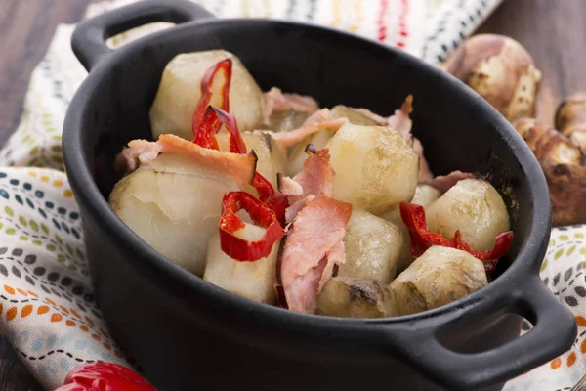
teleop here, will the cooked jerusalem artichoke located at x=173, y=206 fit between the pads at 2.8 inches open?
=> yep
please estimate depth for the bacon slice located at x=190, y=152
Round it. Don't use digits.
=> fifteen inches
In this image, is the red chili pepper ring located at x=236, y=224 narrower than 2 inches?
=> yep
